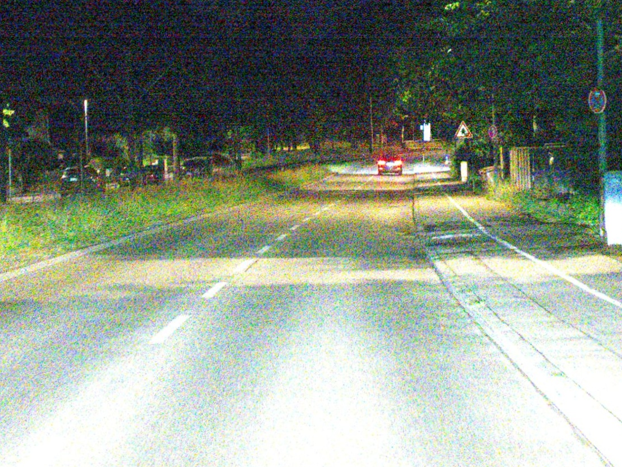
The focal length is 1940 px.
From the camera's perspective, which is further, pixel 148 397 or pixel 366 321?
pixel 366 321

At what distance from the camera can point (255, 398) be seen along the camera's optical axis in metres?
12.5

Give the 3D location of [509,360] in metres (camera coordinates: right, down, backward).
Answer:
(1.54, 0.98, -15.11)

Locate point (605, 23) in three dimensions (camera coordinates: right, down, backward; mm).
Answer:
(5154, -3655, -33849)

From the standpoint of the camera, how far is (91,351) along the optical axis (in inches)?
623

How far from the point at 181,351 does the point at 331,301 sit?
19.2 feet

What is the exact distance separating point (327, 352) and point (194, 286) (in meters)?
8.24

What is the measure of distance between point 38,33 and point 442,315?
6080 centimetres

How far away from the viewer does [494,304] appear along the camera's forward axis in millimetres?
19661

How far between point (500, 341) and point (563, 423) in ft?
17.4

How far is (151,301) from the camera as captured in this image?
2170cm

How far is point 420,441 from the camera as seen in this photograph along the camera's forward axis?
10798mm

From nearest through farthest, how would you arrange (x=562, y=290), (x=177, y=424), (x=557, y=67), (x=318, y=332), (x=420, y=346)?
(x=177, y=424), (x=420, y=346), (x=318, y=332), (x=562, y=290), (x=557, y=67)

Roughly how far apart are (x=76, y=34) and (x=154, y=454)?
69.3 meters

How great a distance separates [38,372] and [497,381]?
11.1 ft

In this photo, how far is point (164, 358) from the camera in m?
15.3

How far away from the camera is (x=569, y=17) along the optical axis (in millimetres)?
33189

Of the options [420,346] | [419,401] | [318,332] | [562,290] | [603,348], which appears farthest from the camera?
[562,290]

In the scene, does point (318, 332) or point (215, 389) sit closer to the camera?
point (215, 389)

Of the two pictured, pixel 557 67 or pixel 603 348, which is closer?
pixel 603 348

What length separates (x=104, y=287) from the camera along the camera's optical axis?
2369cm

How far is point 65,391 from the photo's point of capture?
12.9 metres

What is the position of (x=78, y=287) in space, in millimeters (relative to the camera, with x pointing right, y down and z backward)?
(-2830, 650, -23656)
